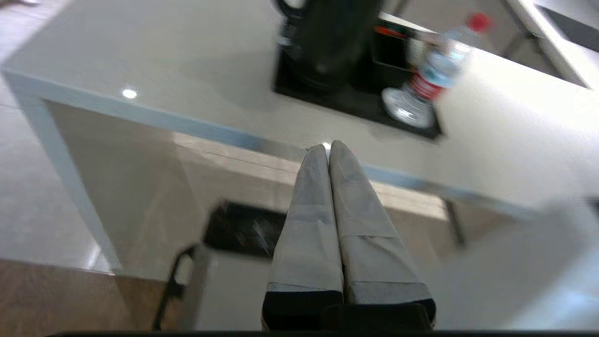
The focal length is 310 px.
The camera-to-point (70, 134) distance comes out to 0.526 m.
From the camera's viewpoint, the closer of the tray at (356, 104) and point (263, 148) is point (263, 148).
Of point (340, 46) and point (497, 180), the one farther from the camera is point (497, 180).
